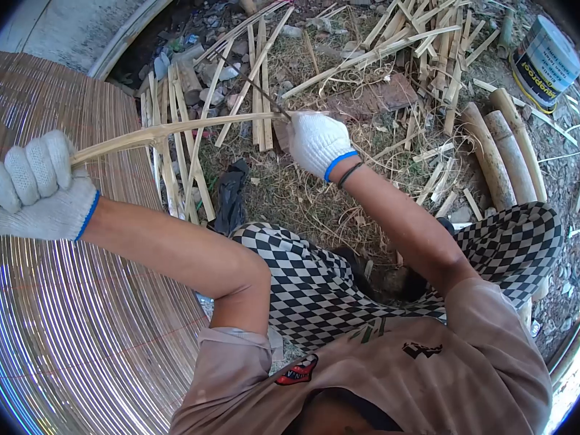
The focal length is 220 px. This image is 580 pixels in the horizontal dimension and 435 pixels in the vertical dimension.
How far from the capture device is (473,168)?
0.546 metres

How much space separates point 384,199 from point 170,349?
0.631 meters

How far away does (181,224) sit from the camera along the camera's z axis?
0.233m

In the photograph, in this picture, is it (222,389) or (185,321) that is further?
(185,321)

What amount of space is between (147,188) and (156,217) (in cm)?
63.3

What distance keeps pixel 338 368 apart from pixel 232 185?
0.520m

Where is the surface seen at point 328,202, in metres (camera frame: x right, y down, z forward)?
(0.120, -0.047, 0.685)

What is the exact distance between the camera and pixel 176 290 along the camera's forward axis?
0.618 metres

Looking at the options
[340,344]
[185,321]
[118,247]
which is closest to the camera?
[118,247]

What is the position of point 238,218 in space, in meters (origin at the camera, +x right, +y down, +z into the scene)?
(-0.174, 0.004, 0.739)

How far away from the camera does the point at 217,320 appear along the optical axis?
26.7 cm

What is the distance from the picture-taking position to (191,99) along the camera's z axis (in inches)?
34.58

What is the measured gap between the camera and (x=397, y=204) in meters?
0.285

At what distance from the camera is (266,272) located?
0.323 meters

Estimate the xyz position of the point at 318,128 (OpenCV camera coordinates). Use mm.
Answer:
(44, -135, 315)

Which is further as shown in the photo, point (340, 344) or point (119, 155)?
point (119, 155)

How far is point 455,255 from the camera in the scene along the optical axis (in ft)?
0.828

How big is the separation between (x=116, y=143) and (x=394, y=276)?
0.729 meters

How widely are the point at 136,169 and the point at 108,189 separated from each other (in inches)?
7.17

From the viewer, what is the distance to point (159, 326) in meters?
0.484

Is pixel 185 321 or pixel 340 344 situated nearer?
pixel 340 344

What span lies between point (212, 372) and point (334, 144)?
34.5cm

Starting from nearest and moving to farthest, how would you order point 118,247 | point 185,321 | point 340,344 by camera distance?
point 118,247 < point 340,344 < point 185,321
